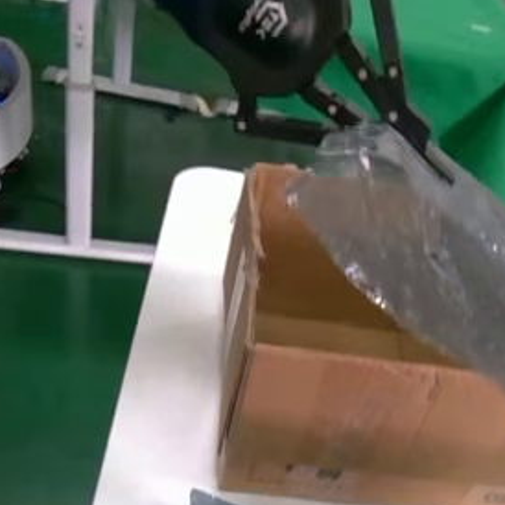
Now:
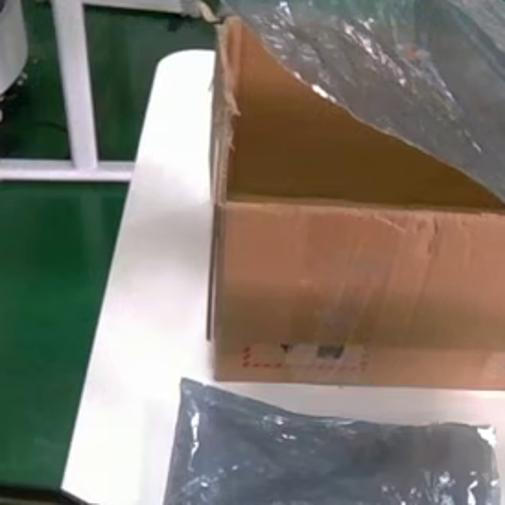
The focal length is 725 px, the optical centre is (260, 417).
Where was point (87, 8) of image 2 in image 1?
[95, 96]
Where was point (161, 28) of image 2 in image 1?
[159, 118]
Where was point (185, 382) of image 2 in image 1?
[195, 493]
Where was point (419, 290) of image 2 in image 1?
[415, 429]
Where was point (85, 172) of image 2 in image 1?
[78, 248]
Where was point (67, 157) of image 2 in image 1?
[61, 233]
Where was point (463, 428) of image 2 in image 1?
out of view
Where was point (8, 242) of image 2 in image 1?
out of view
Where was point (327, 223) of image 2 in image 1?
[342, 369]
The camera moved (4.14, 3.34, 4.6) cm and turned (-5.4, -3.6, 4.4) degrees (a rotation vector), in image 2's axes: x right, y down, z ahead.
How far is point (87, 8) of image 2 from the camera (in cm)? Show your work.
Match in image 1: (95, 96)
Lens distortion: too large to triangulate
Depth by eye ≈ 239.4 cm
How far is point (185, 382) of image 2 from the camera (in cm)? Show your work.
Match in image 1: (195, 493)
Lens distortion: small
With the camera's turn undone = (195, 493) rotated by (5.4, 3.6, -4.4) degrees = (244, 427)
Shift in x = 244 − 185 = 59 px
Pixels from centre = 244 − 260 = -16 px
Depth = (focal length × move right − pixels from centre × move ahead) / shift = (725 × 4.14 − (-16) × 4.6) / 59 = (3001.5 − (-73.6)) / 59 = 3075.1 / 59 = 52.1 cm
